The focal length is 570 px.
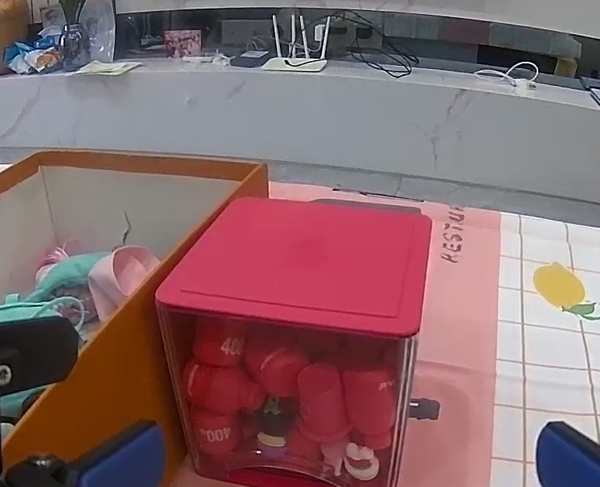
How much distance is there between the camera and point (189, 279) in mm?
267

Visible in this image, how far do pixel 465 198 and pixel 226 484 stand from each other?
1477 millimetres

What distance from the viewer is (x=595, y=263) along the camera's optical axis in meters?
0.499

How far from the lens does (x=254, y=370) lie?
10.68 inches

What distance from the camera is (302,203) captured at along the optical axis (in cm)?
33.7

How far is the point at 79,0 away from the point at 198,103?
69.1 cm

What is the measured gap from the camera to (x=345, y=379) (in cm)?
26.0

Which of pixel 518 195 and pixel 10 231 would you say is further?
pixel 518 195

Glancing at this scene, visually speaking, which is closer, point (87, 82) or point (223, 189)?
point (223, 189)

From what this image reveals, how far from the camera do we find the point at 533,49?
1751mm

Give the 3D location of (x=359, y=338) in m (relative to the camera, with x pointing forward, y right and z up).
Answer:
(0.249, 0.026, -0.041)

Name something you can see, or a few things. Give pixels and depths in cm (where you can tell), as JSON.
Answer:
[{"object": "pink mat", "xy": [455, 308], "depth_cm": 44.6}, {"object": "red-lidded clear cube", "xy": [299, 355]}]

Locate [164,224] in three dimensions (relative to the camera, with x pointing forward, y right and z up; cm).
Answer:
(44.7, -10.6, 1.6)

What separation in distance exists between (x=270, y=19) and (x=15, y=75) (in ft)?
3.489

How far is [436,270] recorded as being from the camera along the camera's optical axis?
0.492 metres

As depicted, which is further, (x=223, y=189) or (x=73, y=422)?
(x=223, y=189)

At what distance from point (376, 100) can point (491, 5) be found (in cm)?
52.0

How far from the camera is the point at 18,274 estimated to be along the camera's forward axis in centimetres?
44.8
